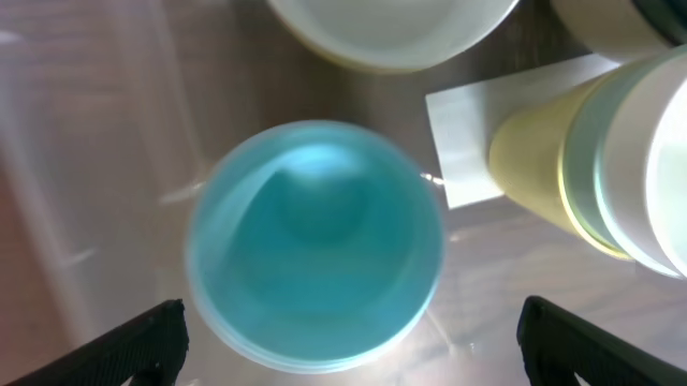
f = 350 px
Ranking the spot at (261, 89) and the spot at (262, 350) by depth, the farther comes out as the spot at (261, 89).
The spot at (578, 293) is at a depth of 23.5 cm.
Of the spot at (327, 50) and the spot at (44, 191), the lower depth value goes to the spot at (327, 50).
